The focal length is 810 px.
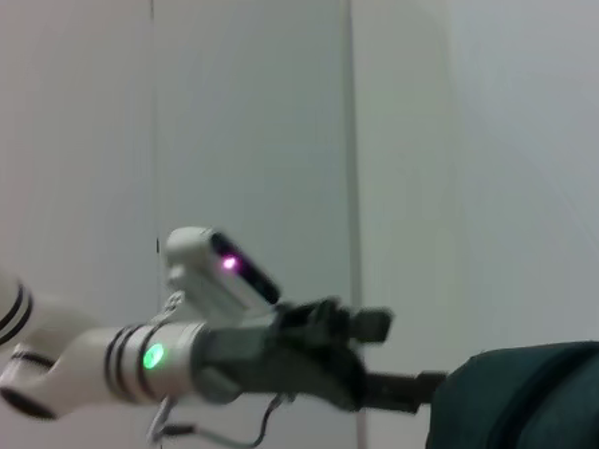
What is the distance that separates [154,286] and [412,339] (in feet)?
1.648

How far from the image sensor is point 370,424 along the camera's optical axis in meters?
1.517

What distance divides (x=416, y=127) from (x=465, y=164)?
0.212 meters

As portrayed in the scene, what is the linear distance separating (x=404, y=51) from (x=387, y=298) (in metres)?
0.427

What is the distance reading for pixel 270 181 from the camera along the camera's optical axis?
1578 mm

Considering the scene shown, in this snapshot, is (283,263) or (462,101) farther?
(283,263)

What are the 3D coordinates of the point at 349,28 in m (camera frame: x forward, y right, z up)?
(1.620, 0.099, 0.388)

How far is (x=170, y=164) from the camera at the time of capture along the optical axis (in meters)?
1.559

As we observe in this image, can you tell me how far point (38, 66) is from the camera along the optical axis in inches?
61.00

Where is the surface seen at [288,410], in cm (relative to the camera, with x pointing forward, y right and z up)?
(153.0, -2.0, -35.2)

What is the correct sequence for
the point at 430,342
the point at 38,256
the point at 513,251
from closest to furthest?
the point at 513,251 → the point at 430,342 → the point at 38,256

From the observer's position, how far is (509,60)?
102.5 cm

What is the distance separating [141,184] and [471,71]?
0.699 metres

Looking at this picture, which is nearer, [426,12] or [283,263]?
[426,12]

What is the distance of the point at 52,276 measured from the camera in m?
1.508

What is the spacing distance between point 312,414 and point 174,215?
1.505 ft

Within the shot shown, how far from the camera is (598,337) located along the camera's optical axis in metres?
0.869

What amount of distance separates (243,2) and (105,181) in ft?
1.446

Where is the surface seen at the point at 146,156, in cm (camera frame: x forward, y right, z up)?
(155.6, -28.5, 12.8)

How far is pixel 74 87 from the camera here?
1554mm

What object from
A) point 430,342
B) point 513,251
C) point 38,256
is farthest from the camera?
point 38,256

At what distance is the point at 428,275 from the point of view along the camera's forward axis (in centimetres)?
127.1

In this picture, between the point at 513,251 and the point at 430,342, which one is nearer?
the point at 513,251
